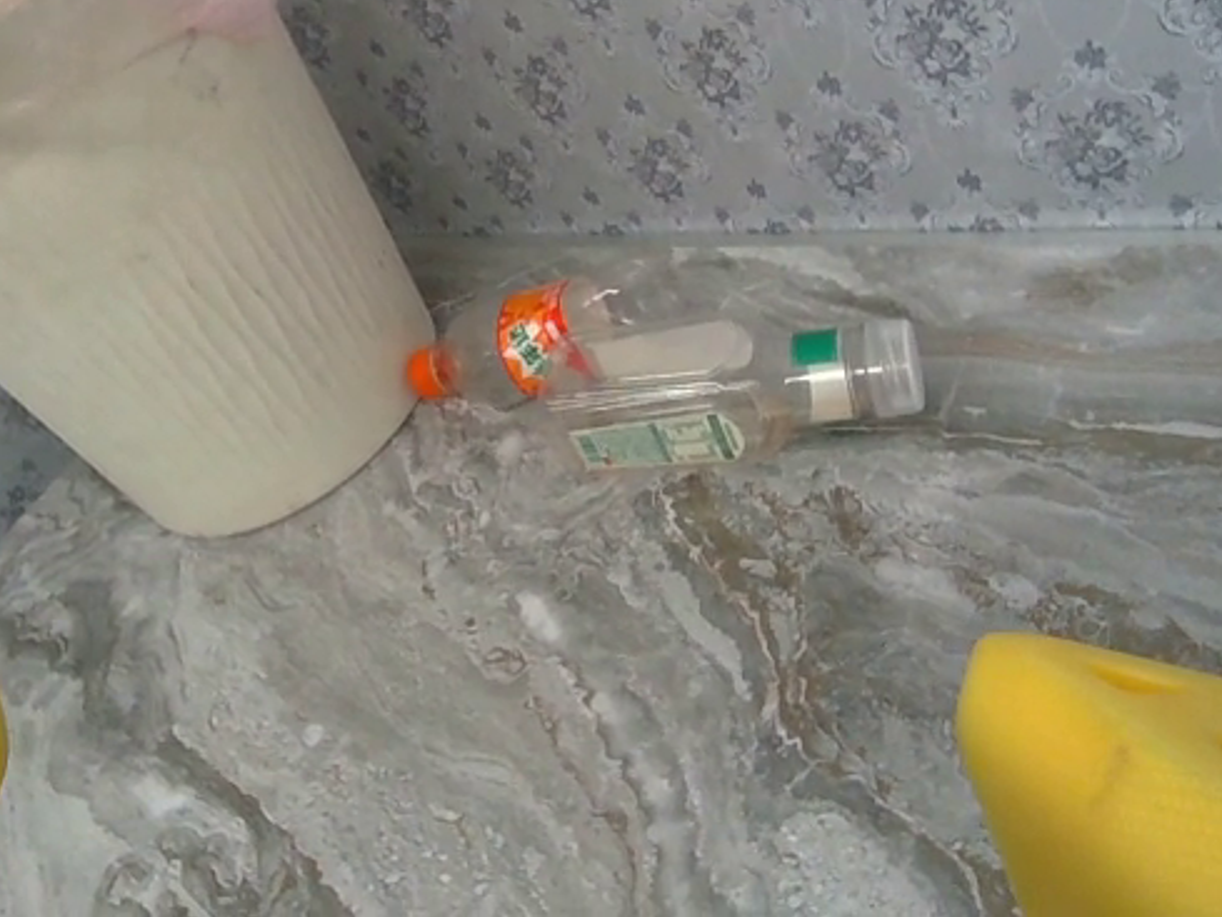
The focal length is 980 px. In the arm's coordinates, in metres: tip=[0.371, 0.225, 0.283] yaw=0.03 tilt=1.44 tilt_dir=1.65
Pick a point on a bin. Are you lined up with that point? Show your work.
Bin: pixel (146, 293)
Going straight down, the gripper lands: below the picture
Offset right in the picture ≈ -0.204 m
Offset up in the picture ≈ 0.333 m
Picture right, in the arm's axes = (cos(yaw), sin(yaw)) = (cos(0.03), sin(0.03)) = (1.000, 0.030)
Picture up, in the arm's axes = (-sin(yaw), cos(yaw)) = (-0.030, 1.000)
Move = offset right * picture right + offset up * picture up = -0.204 * (1.000, 0.030) + 0.333 * (-0.030, 1.000) = (-0.214, 0.327) m
New position = tip + move = (0.371, 0.225) + (-0.214, 0.327) = (0.157, 0.552) m
Distance to move = sqrt((-0.214)^2 + 0.327^2) = 0.391 m
Lined up (within 0.02 m)? 0.391 >= 0.02, so no
